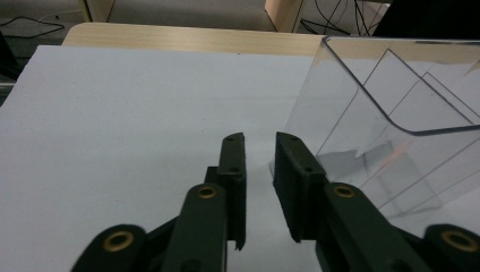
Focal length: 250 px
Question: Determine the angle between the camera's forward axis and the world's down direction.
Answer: 41 degrees

